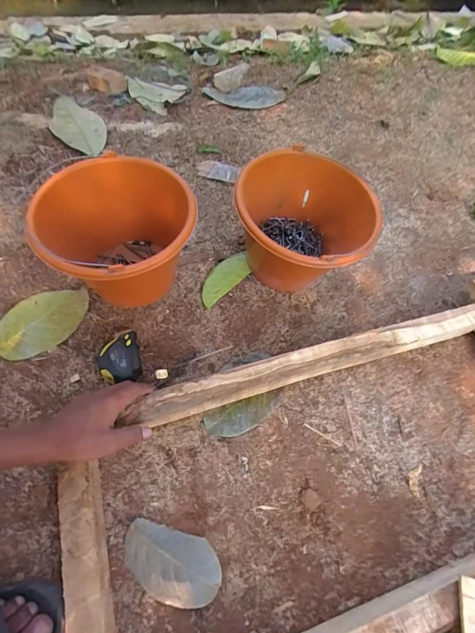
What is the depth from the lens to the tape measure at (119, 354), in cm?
56.4
